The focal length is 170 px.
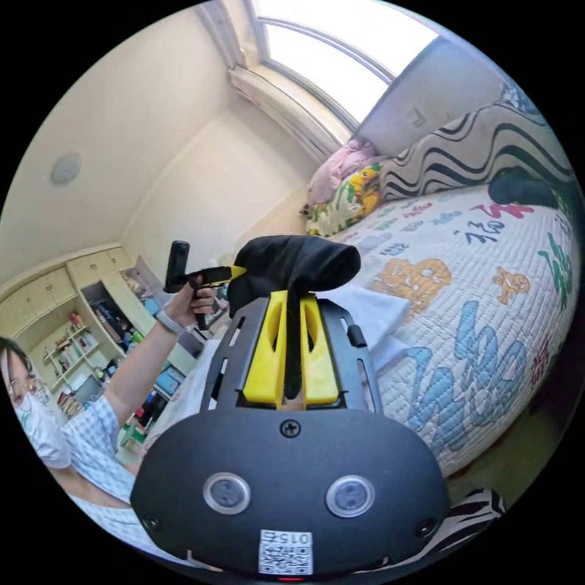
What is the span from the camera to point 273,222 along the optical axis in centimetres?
223.3

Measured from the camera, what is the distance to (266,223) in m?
2.239

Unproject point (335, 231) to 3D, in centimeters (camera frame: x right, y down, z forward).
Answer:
(33.1, -47.8, 118.9)

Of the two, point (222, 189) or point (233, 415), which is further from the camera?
point (222, 189)

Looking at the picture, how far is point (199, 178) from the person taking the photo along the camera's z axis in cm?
190.0

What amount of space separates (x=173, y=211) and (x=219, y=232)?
0.838 meters

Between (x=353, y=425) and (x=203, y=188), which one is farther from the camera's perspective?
(x=203, y=188)

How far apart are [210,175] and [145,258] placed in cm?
175.3

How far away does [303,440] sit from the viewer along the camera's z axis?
0.136 feet

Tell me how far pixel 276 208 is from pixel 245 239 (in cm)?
60.6

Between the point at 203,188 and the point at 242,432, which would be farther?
the point at 203,188

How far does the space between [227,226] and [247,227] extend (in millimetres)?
288

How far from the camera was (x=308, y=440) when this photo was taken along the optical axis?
0.135 ft

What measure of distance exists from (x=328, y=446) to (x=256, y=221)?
248.5cm

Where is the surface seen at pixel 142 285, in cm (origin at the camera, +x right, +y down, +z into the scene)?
(-268.4, -19.3, 241.3)

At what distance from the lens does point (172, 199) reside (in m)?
1.970

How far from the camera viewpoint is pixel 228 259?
2.414m

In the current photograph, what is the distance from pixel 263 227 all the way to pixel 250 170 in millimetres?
839

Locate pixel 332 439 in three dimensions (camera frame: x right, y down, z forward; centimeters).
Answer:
(1.3, 4.4, 4.1)

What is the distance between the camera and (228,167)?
1887mm

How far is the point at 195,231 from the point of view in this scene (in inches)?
86.98
